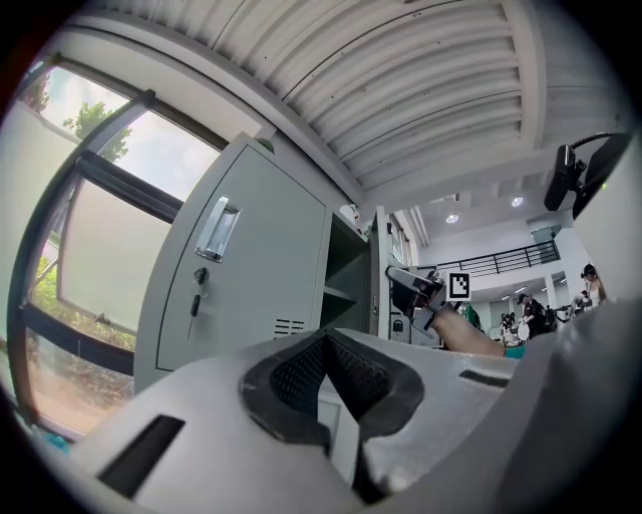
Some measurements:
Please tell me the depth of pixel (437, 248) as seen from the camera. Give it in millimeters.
5233 millimeters.

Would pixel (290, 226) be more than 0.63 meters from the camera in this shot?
No.

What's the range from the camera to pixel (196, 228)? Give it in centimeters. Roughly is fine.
18 centimeters.

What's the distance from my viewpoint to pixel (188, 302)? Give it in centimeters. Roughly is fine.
16 centimeters.

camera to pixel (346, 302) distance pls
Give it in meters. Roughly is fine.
0.60 meters.

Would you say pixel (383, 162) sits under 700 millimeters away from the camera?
No.

